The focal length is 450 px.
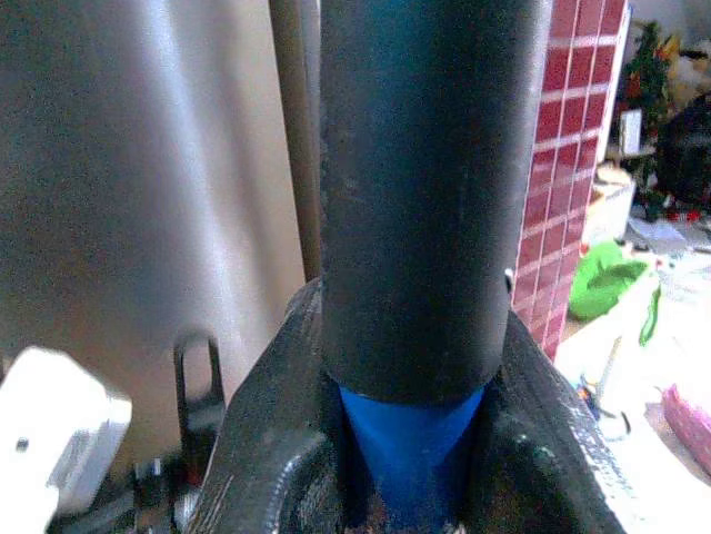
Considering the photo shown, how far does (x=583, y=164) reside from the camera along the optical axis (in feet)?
1.781

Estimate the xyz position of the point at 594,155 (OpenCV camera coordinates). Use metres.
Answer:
(0.299, -0.130, 0.553)

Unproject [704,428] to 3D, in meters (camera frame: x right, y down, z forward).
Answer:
(0.798, 0.378, 1.019)

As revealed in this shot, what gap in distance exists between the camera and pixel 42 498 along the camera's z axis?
14.1 centimetres

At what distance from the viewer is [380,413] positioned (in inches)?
2.30

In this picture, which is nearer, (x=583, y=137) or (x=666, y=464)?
(x=583, y=137)

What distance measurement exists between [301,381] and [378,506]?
0.85 inches

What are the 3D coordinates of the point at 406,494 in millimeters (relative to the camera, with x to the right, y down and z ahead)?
(8, 33, 63)

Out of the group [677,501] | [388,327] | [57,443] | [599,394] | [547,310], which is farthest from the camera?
[599,394]

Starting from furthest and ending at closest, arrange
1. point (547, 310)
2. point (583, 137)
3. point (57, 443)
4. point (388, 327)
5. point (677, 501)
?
1. point (677, 501)
2. point (547, 310)
3. point (583, 137)
4. point (57, 443)
5. point (388, 327)

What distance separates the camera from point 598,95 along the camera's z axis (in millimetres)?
512

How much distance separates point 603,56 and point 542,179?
14.9cm

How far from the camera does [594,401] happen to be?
1.147m

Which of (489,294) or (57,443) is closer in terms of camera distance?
(489,294)

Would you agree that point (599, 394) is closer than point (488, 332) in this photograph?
No

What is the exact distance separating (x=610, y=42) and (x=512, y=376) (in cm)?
56.2

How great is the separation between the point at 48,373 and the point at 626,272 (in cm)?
111.0

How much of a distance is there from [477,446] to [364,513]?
0.062ft

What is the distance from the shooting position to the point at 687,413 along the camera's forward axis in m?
1.072

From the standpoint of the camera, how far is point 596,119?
1.730 ft

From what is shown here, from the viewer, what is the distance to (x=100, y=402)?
6.13 inches

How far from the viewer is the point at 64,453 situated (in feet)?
0.472
